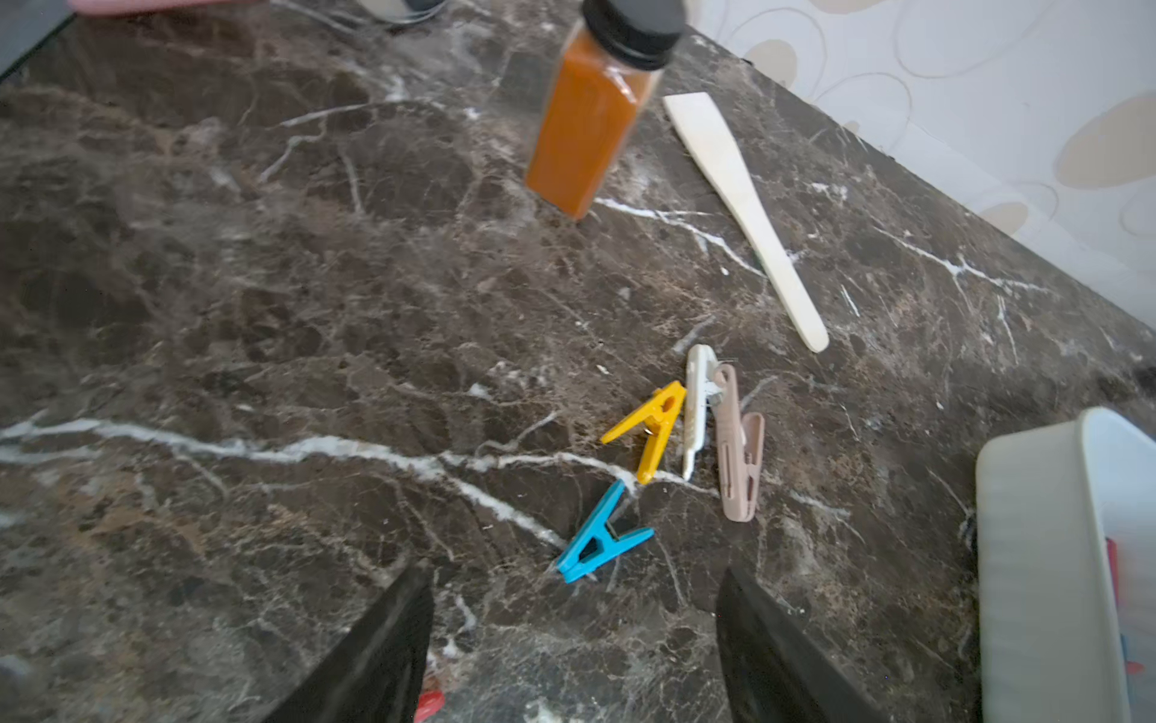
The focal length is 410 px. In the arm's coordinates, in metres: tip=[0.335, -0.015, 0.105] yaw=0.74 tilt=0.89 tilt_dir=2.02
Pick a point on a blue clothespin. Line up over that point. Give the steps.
Blue clothespin: at (599, 538)
Where the gripper would land: (499, 559)
Error right in the picture ≈ 0.045 m
Error up in the picture ≈ 0.008 m
Picture right, in the arm's axes = (cos(yaw), sin(yaw)) = (cos(0.74), sin(0.74)) = (0.738, 0.674)
Picture up, in the arm's axes = (-sin(yaw), cos(yaw)) = (-0.674, 0.738)
Move = error right × picture right + error up × picture up = 0.045 × (0.738, 0.674) + 0.008 × (-0.674, 0.738) = (0.028, 0.036) m
Target = tip + move = (0.335, -0.015) + (0.028, 0.036) = (0.363, 0.021) m
Distance to move = √(0.028² + 0.036²) = 0.046 m
Lined up already (within 0.02 m)? 0.046 ≥ 0.02, so no
